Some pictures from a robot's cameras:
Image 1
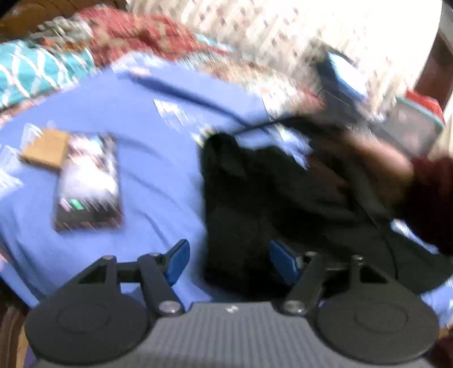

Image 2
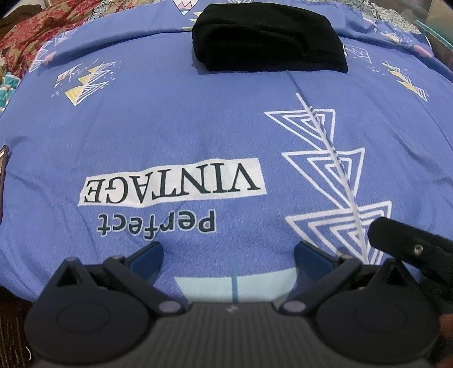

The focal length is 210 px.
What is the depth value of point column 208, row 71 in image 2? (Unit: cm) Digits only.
26.8
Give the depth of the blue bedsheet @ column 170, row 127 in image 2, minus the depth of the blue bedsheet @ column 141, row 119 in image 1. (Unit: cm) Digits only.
-17.4
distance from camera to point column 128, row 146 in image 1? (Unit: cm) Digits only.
29.3
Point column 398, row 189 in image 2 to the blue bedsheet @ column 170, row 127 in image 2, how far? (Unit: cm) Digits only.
23.3
